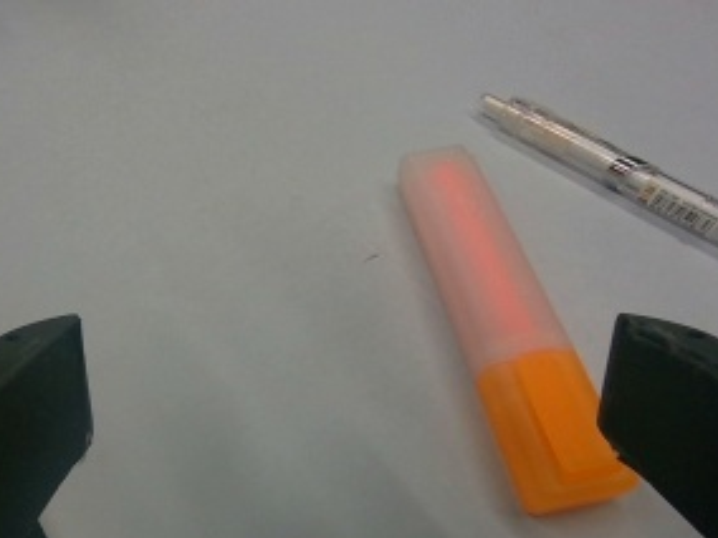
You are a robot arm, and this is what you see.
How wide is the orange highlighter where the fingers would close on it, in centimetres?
about 2.7cm
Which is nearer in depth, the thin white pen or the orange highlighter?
the orange highlighter
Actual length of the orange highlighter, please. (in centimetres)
about 11.6cm
